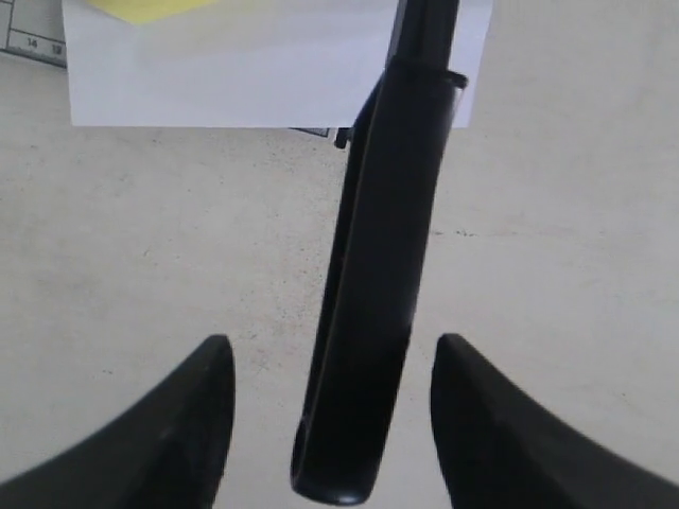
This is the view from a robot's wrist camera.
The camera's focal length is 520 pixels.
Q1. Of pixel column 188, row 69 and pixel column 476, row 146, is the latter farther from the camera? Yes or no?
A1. yes

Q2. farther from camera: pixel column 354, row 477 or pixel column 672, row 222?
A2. My answer is pixel column 672, row 222.

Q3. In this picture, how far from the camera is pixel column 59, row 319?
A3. 0.295 metres from the camera.

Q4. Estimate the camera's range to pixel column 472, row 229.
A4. Roughly 0.293 metres.

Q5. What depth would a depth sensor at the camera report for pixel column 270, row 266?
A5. Looks like 0.292 metres.

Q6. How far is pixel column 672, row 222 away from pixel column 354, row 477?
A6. It's about 0.264 metres.

